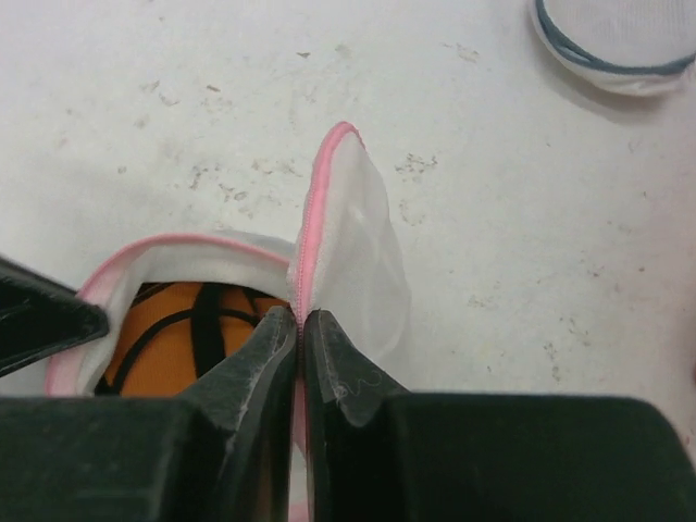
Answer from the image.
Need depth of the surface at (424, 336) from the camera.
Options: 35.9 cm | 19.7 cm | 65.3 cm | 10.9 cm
35.9 cm
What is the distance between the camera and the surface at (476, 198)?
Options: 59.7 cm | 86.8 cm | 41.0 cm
41.0 cm
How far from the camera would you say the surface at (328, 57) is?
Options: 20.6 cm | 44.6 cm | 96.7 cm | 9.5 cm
44.6 cm
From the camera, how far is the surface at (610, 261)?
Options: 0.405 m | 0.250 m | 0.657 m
0.405 m
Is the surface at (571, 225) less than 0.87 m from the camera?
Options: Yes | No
Yes
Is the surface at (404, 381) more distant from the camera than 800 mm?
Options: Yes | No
No
